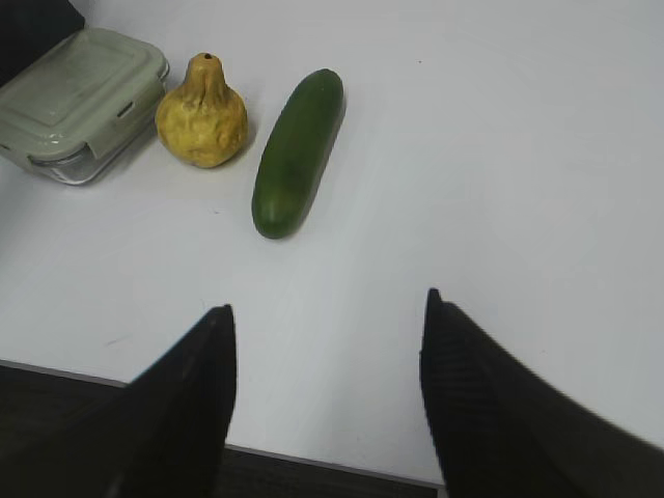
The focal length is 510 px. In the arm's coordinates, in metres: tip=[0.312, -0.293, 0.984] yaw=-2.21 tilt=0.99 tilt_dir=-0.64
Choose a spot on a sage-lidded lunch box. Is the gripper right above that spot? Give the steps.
Sage-lidded lunch box: at (75, 108)
Going straight down, the gripper lands at: (321, 470)
Offset right in the picture ≈ -0.188 m
Offset up in the picture ≈ 0.250 m
Picture right, in the arm's axes = (cos(yaw), sin(yaw)) = (cos(-2.21), sin(-2.21)) = (-0.597, -0.803)
Picture up, in the arm's axes = (-sin(yaw), cos(yaw)) = (0.803, -0.597)
Move = offset right * picture right + offset up * picture up = -0.188 * (-0.597, -0.803) + 0.250 * (0.803, -0.597) = (0.313, 0.002) m
Goal = tip + move = (0.312, -0.293) + (0.313, 0.002) = (0.625, -0.291) m
Length of the move = sqrt(0.313^2 + 0.002^2) = 0.313 m
Lined up (within 0.02 m)? 0.313 >= 0.02, so no
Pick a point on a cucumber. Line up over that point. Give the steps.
Cucumber: at (301, 140)
Going straight down, the gripper lands at: (321, 470)
Offset right in the picture ≈ -0.015 m
Offset up in the picture ≈ 0.235 m
Picture right, in the arm's axes = (cos(yaw), sin(yaw)) = (cos(-2.21), sin(-2.21)) = (-0.597, -0.803)
Picture up, in the arm's axes = (-sin(yaw), cos(yaw)) = (0.803, -0.597)
Move = offset right * picture right + offset up * picture up = -0.015 * (-0.597, -0.803) + 0.235 * (0.803, -0.597) = (0.198, -0.128) m
Goal = tip + move = (0.312, -0.293) + (0.198, -0.128) = (0.510, -0.421) m
Length of the move = sqrt(0.198^2 + (-0.128)^2) = 0.236 m
Lined up before the move (within 0.02 m)? 0.236 >= 0.02, so no
